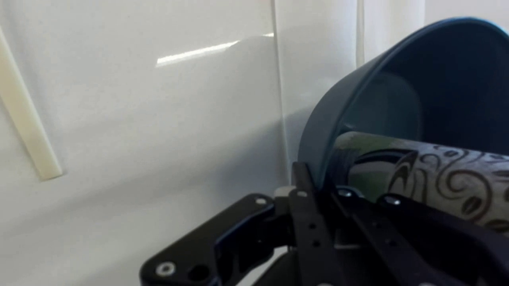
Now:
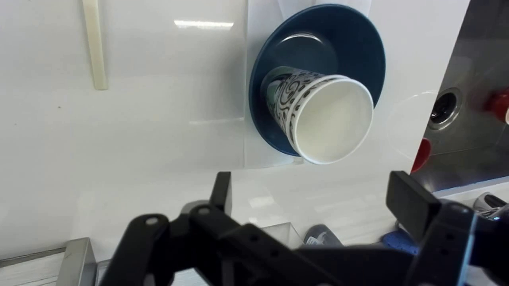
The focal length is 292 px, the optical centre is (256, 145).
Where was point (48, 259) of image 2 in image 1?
out of view
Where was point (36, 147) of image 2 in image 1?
out of view
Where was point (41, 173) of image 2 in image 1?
out of view
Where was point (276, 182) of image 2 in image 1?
hidden
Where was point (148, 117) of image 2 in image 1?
[148, 199]
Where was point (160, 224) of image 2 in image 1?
on the gripper
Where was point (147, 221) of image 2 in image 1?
on the gripper
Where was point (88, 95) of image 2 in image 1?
[29, 197]
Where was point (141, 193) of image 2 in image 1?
out of view
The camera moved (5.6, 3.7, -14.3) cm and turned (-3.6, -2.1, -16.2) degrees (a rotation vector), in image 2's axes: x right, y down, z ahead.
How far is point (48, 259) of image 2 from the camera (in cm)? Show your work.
Match in image 1: out of view, so can't triangulate
Depth: about 36.8 cm
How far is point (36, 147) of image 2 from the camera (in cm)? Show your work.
Match in image 1: out of view, so can't triangulate
Depth: about 32.2 cm
